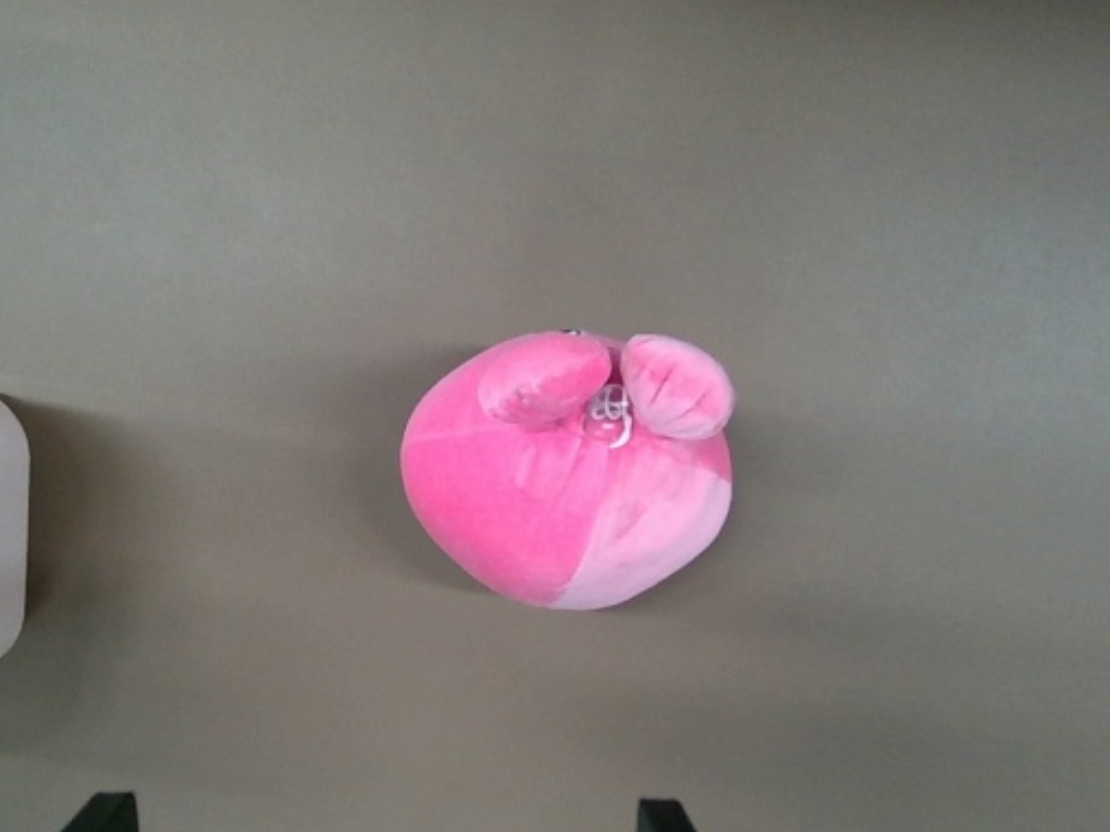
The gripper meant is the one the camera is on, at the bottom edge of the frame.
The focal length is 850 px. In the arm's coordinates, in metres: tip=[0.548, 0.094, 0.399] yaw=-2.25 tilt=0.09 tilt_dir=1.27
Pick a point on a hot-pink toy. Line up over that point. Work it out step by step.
Hot-pink toy: at (567, 459)
Spot straight below the gripper: (472, 543)
Offset right in the picture ≈ 0.048 m
Offset up in the picture ≈ 0.048 m
Picture right, in the arm's axes = (cos(yaw), sin(yaw)) = (cos(-2.25), sin(-2.25)) = (-0.628, -0.778)
Picture up, in the arm's axes = (-sin(yaw), cos(yaw)) = (0.778, -0.628)
Move = offset right · picture right + offset up · picture up = 0.048 · (-0.628, -0.778) + 0.048 · (0.778, -0.628) = (0.007, -0.067) m
Target = tip + move = (0.548, 0.094) + (0.007, -0.067) = (0.555, 0.027) m
Length of the move = √(0.007² + (-0.067)²) = 0.067 m
Lined up already (within 0.02 m)? 0.067 ≥ 0.02, so no
